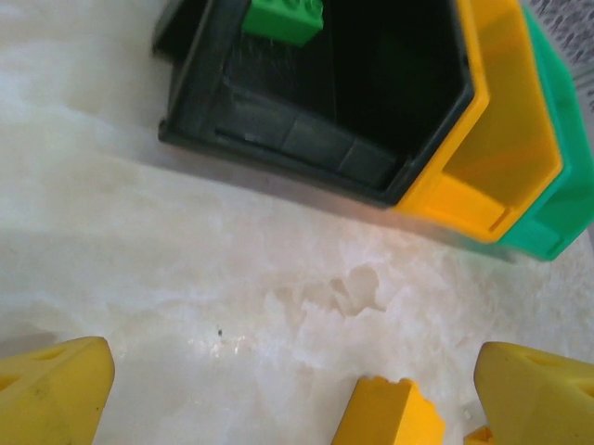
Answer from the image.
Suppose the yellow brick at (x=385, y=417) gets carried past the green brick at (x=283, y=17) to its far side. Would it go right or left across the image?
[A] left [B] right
A
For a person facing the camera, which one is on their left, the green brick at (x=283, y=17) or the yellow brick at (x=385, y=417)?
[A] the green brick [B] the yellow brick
B
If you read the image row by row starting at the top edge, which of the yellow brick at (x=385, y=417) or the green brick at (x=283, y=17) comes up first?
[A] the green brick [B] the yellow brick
A
